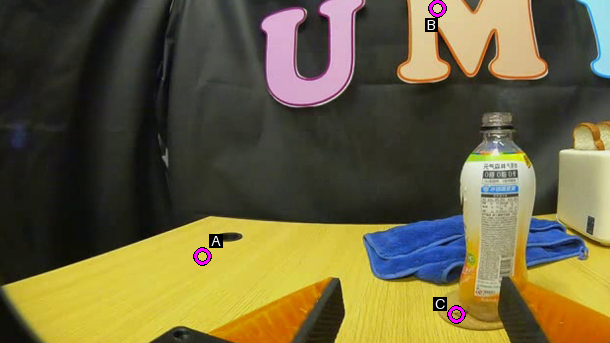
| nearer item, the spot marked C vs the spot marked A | the spot marked C |
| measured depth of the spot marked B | 56 centimeters |
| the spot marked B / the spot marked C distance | 66 centimeters |
